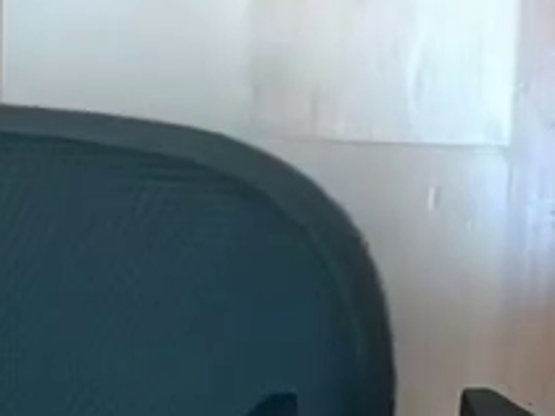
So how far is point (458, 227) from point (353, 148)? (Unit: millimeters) 22 mm
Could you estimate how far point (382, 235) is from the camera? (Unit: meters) 0.144 m
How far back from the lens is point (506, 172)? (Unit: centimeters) 14.2 cm
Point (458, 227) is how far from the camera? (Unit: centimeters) 14.3 cm
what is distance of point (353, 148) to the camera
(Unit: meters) 0.144 m
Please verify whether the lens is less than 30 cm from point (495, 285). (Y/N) Y
